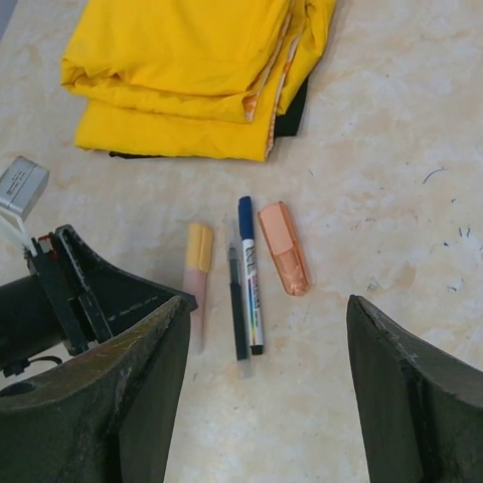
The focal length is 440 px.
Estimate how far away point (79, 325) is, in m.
0.30
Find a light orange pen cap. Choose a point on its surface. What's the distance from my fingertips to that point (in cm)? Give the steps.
Where the fingertips would meet: pixel (268, 304), depth ≈ 14.9 cm
Light orange pen cap: pixel (275, 216), depth ≈ 37.4 cm
Forward = object depth − fingertip depth = 37.4 − 14.9 = 22.5 cm
Right of the fingertips ≈ 0.0 cm
Down from the fingertips ≈ -4.4 cm
Distance = √(forward² + right² + down²) = √(22.5² + 0.0² + (-4.4)²) = 22.9 cm
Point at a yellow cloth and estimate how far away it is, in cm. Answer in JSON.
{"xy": [177, 77], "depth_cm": 43.9}
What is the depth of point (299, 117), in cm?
40.3
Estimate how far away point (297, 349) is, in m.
0.35
